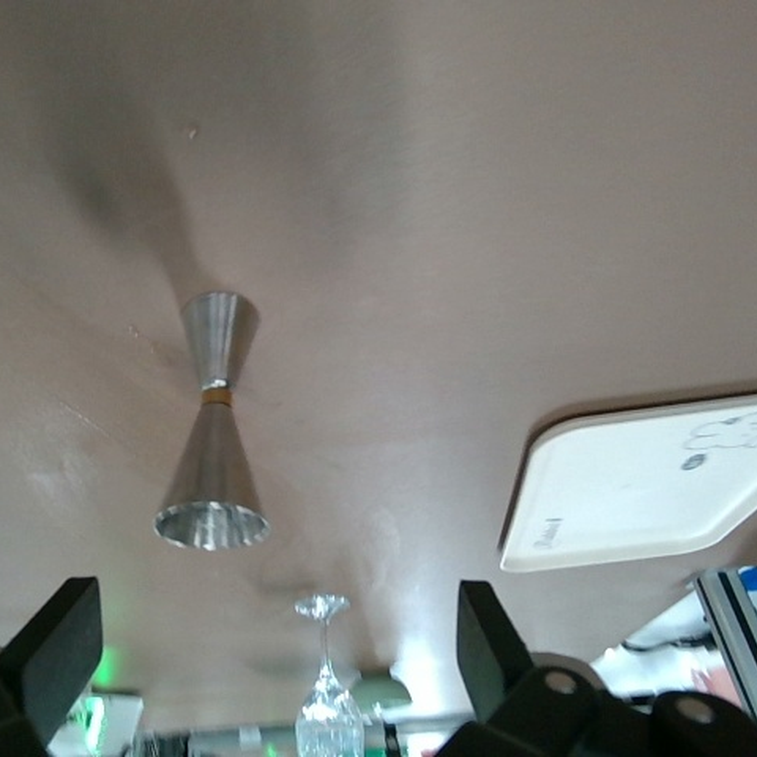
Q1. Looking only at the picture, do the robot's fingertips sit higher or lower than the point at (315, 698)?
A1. higher

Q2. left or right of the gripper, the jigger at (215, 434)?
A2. left

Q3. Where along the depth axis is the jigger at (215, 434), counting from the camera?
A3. 270 millimeters

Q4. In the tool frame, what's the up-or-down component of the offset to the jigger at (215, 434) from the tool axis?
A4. up: 31 millimeters

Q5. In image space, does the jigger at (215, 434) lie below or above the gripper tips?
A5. above

